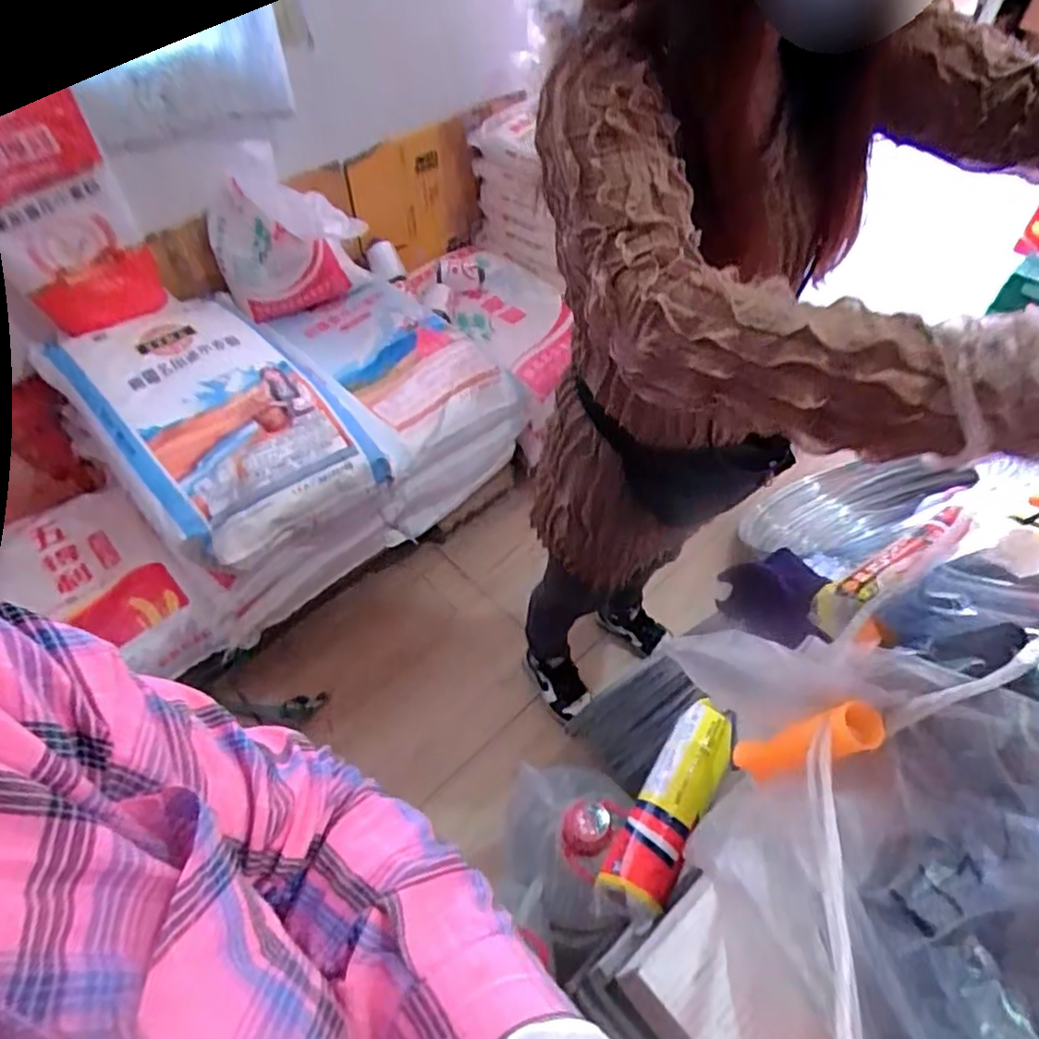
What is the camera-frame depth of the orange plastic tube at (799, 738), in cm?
53.3
